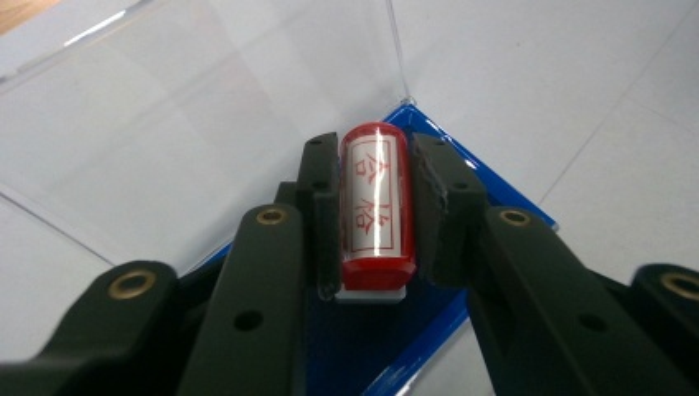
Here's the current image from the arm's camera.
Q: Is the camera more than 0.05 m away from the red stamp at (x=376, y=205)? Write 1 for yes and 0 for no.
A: 1
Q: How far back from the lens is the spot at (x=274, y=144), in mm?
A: approx. 180 mm
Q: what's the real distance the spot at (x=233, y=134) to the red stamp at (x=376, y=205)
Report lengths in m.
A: approx. 0.111 m
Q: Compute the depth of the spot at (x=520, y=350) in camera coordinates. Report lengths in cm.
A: approx. 6.2 cm
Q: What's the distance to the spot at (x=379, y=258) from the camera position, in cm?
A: approx. 9.9 cm
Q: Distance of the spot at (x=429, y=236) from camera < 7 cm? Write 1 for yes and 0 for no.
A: 0
